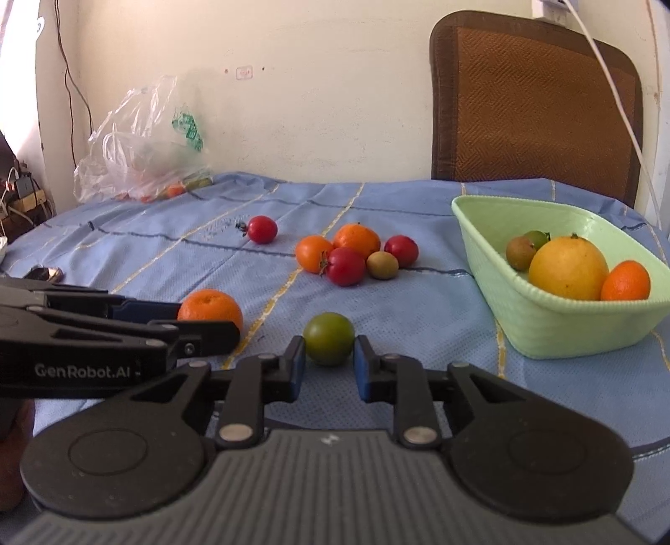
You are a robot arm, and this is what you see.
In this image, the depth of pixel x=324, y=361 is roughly fifteen centimetres.
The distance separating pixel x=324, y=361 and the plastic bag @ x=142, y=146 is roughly fifty-two centimetres.
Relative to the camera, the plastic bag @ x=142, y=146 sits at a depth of forty-six centimetres.
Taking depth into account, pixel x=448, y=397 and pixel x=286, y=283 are seventeen centimetres apart.
